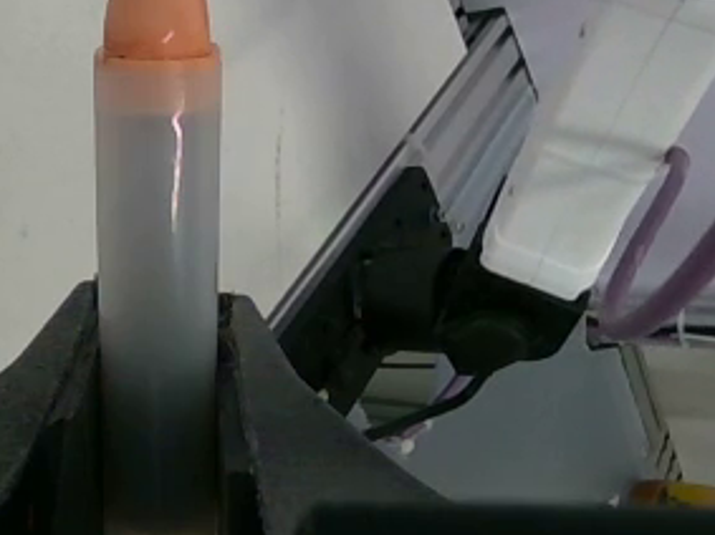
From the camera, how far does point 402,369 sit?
63.8 centimetres

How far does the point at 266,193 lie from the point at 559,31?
0.338m

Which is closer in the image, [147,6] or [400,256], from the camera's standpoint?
[147,6]

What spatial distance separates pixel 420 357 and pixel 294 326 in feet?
0.363

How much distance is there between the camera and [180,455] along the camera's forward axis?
0.117 metres

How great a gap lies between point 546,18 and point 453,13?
0.090 m

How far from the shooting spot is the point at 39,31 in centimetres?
42.1

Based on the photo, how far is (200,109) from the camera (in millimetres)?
106

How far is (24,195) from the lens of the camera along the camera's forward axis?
0.417m

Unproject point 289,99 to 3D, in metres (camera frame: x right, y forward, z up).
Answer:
(-0.040, 0.570, 0.098)

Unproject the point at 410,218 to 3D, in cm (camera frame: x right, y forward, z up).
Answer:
(3.3, 65.7, 3.3)

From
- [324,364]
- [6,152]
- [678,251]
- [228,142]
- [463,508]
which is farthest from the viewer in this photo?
[678,251]

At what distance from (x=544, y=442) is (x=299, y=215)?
1.259ft

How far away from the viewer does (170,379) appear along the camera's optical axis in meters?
0.114

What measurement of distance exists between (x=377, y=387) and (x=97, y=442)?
0.542 meters

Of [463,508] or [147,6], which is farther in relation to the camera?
[147,6]

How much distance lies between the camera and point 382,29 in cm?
65.3

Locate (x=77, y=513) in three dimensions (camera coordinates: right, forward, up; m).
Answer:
(-0.026, 0.092, -0.023)

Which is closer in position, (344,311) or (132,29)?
(132,29)

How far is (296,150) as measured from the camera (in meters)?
0.577

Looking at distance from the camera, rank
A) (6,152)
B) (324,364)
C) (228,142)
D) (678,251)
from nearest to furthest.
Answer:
(6,152)
(228,142)
(324,364)
(678,251)

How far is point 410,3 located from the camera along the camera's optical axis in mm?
681

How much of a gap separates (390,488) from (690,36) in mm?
337
